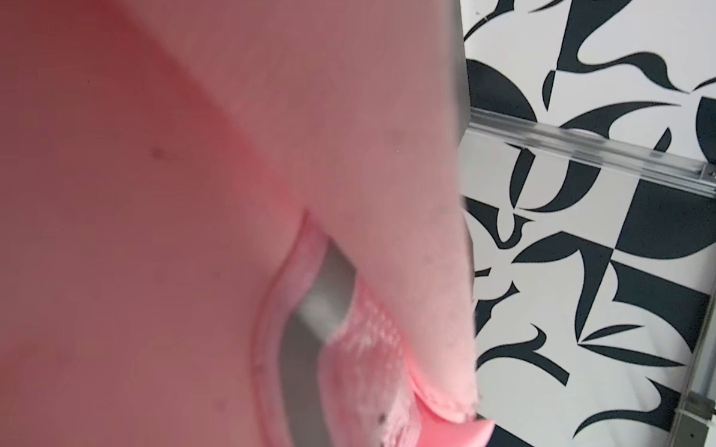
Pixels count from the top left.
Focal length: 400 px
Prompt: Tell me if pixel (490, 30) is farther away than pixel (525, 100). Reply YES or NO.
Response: NO

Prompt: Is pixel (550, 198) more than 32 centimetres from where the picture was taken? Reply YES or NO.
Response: YES

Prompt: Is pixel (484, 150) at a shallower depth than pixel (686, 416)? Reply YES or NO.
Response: NO

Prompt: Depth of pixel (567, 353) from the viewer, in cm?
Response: 66.2 centimetres

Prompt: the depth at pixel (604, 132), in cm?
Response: 71.4 centimetres

